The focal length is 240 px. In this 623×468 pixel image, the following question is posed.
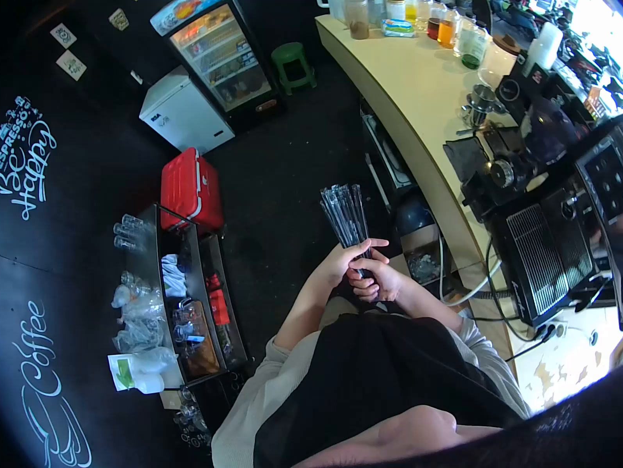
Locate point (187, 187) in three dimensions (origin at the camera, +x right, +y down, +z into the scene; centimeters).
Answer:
(-90.0, -33.7, 154.5)

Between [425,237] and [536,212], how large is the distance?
2.355ft

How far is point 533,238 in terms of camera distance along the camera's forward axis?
0.38 meters

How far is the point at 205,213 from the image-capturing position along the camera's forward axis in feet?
5.26

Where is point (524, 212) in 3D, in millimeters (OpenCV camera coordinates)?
(506, -57, 402)

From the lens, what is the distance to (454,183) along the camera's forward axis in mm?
559

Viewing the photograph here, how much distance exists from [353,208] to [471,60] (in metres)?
0.89

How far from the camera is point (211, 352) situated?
1.21 m

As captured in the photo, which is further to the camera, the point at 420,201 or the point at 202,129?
the point at 202,129

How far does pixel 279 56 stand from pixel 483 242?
2186 millimetres

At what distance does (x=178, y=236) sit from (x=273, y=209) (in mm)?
723

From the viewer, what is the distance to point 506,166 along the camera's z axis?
13.59 inches

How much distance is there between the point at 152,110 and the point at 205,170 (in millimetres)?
724

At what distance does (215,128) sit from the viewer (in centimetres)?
190.3

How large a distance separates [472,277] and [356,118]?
5.111ft

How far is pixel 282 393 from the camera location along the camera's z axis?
0.23 metres

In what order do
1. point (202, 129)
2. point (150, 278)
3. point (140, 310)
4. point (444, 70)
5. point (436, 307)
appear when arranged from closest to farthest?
1. point (436, 307)
2. point (444, 70)
3. point (140, 310)
4. point (150, 278)
5. point (202, 129)

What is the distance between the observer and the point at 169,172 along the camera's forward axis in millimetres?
1655

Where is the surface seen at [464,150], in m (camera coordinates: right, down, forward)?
(0.430, -0.243, 0.549)

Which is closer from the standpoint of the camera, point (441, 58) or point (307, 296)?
point (307, 296)

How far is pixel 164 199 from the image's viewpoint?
1580 mm

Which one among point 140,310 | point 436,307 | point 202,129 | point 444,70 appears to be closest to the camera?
point 436,307

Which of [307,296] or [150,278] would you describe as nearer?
[307,296]
